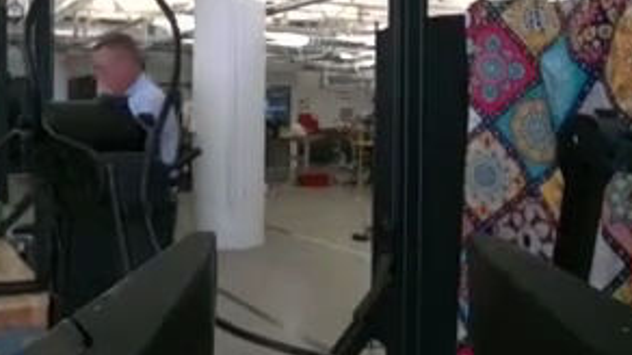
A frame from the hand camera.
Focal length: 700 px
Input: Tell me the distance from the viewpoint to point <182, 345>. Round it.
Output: Approximately 8 cm.
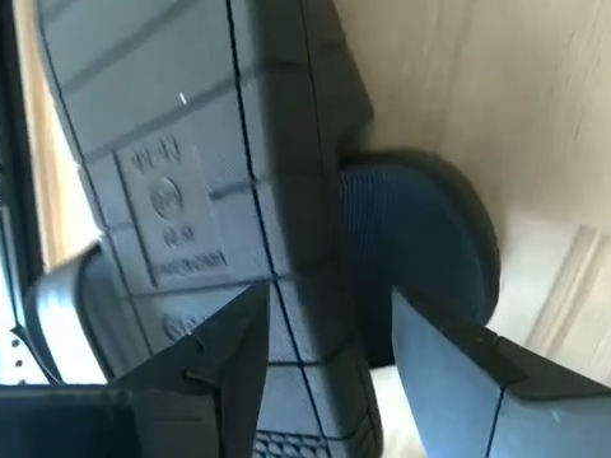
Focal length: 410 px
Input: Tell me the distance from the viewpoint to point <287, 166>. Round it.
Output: Approximately 12 cm.
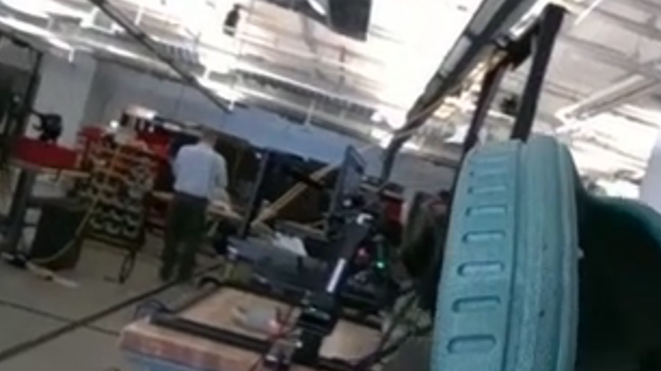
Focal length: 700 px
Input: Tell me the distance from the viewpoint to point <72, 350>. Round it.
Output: Approximately 412 cm.
